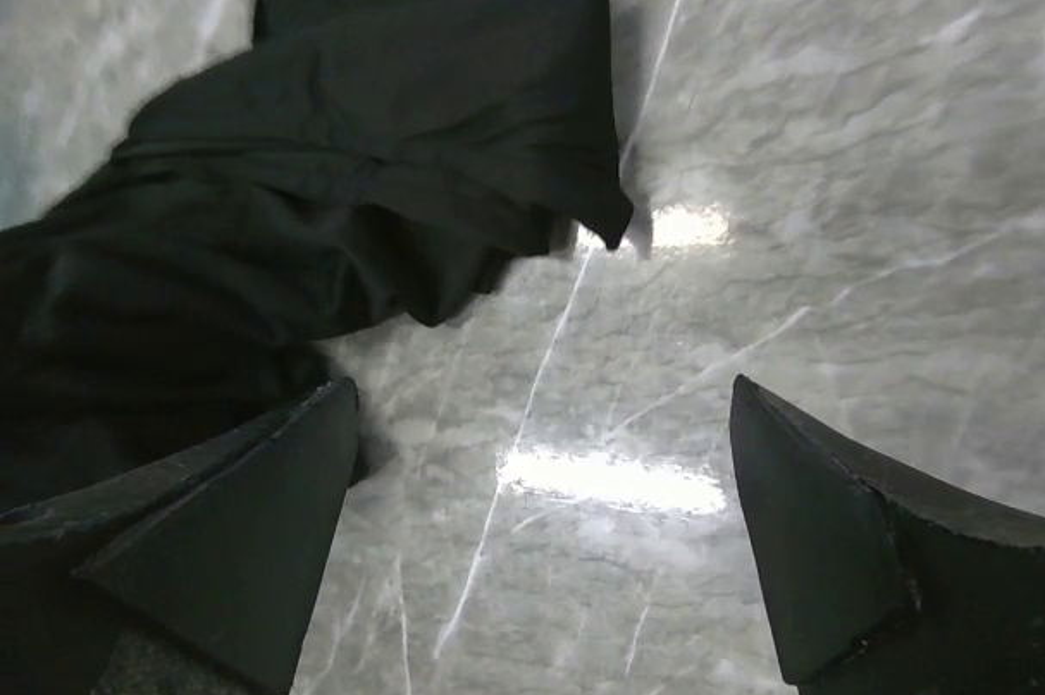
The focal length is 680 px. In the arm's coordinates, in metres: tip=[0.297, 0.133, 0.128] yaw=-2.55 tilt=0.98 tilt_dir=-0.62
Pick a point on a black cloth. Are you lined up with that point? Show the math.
Black cloth: at (350, 176)
Going straight down, the gripper lands at: (695, 365)
Gap right in the picture ≈ -0.128 m
Gap up in the picture ≈ 0.074 m
Picture right, in the arm's axes = (cos(yaw), sin(yaw)) = (cos(-2.55), sin(-2.55)) = (-0.830, -0.558)
Picture up, in the arm's axes = (-sin(yaw), cos(yaw)) = (0.558, -0.830)
Move = gap right · picture right + gap up · picture up = -0.128 · (-0.830, -0.558) + 0.074 · (0.558, -0.830) = (0.148, 0.010) m
Target = tip + move = (0.297, 0.133) + (0.148, 0.010) = (0.445, 0.143) m
Distance to move = √(0.148² + 0.010²) = 0.148 m
Lined up (within 0.02 m)? 0.148 ≥ 0.02, so no
